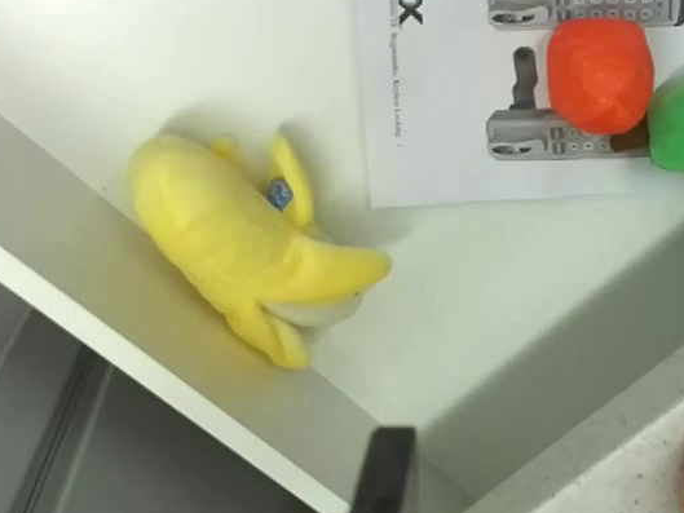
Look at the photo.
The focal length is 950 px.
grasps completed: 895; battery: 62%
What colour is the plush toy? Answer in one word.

Yellow

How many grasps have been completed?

895 grasps

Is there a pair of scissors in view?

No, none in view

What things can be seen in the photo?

A soft toy, a printed sheet, and two round objects in a drawer

Is the separation between the red ball located at (601, 73) and the camera under 9 inches? Write 1 for yes and 0 for no.

0

